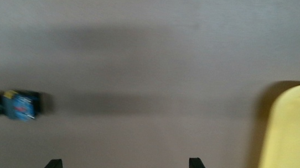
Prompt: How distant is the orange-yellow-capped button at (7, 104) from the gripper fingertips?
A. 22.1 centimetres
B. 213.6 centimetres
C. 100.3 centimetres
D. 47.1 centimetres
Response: A

